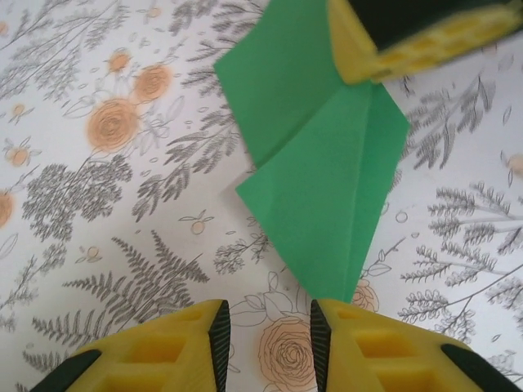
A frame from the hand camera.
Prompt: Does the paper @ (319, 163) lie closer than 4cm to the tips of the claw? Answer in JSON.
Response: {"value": false}

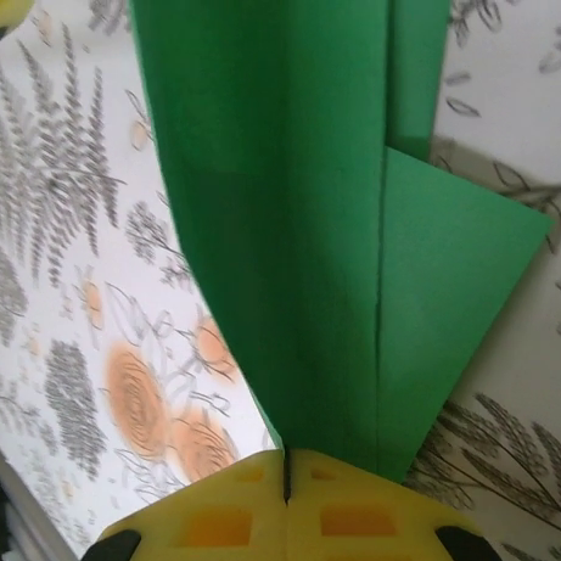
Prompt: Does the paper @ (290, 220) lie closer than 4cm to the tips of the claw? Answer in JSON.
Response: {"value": false}

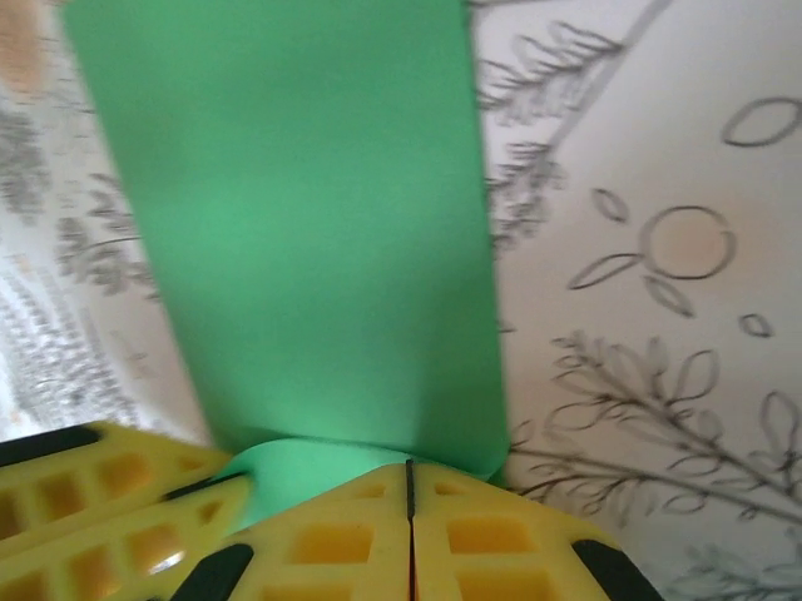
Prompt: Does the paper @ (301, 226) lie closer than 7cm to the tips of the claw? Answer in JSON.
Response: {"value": true}

